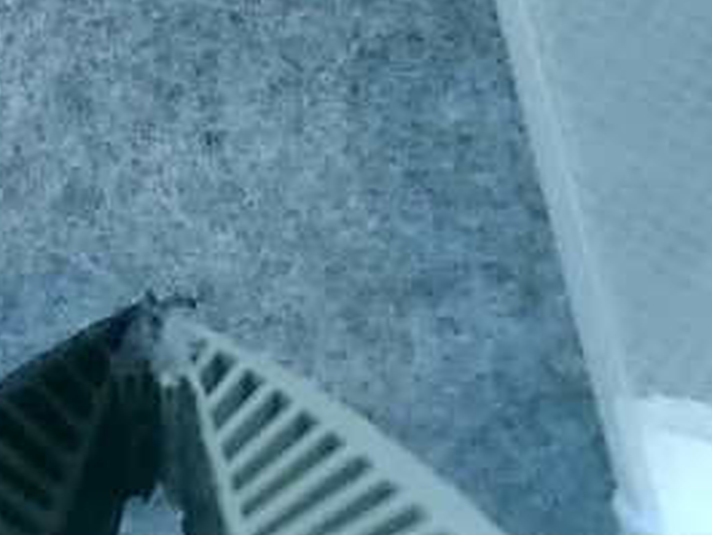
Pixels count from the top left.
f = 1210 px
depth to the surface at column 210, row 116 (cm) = 14
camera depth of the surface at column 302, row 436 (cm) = 11
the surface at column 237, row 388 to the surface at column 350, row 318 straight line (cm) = 3
